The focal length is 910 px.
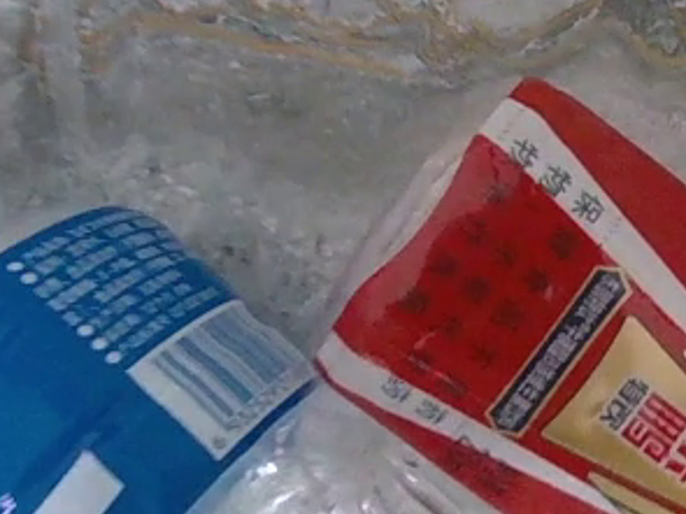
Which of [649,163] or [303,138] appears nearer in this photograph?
[649,163]

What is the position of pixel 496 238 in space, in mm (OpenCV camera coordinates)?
(22, -3, 126)

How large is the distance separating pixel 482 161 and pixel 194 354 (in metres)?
0.05

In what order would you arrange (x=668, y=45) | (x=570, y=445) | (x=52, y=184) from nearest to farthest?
(x=570, y=445), (x=668, y=45), (x=52, y=184)

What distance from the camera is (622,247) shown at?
4.85 inches

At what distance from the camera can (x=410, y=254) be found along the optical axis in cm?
12.8

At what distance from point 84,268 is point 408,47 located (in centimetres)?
8.0

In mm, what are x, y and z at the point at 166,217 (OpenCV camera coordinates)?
(-35, -8, 194)

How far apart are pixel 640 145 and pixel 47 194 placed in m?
0.12

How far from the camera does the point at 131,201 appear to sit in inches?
7.68

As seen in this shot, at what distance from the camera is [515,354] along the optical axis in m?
0.12

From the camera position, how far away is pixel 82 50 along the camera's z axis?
0.646 ft

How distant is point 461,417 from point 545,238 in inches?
1.11

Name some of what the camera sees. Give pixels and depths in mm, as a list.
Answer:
- red-labelled bottle (654,445): 122 mm

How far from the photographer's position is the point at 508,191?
0.12 meters

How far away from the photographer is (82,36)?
197 mm

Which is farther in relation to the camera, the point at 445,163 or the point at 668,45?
the point at 668,45

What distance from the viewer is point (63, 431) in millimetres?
131
